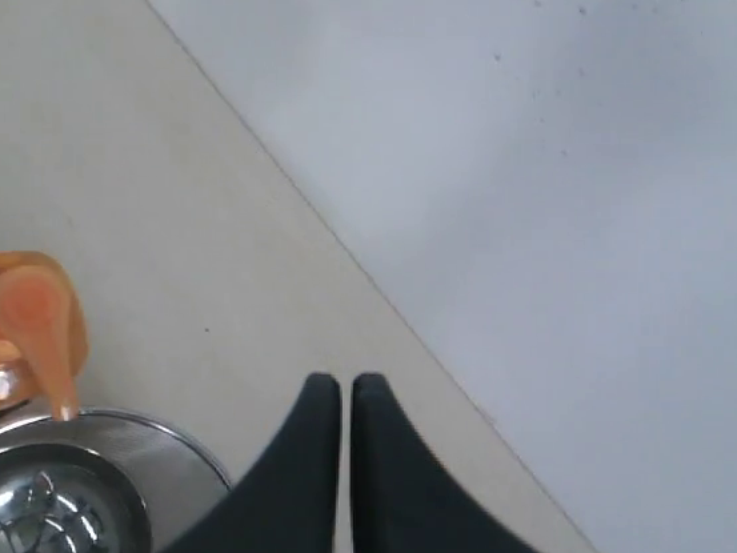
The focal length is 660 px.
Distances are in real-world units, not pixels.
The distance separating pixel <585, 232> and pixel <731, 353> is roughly thirteen centimetres.
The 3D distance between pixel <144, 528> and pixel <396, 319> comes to thirty-three centimetres.
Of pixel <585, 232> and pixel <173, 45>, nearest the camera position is pixel <585, 232>.
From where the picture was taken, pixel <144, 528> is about forty-four centimetres away.
